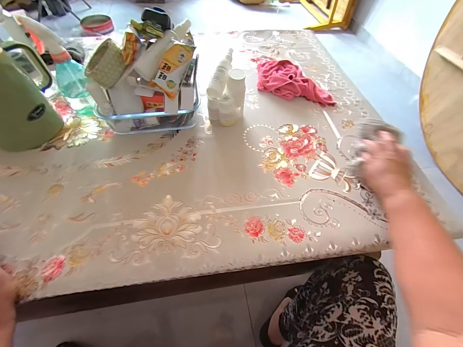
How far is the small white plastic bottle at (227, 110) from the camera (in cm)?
48.7
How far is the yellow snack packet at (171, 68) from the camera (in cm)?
38.4
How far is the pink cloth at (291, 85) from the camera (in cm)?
60.1
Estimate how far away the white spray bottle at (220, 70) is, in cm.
46.3
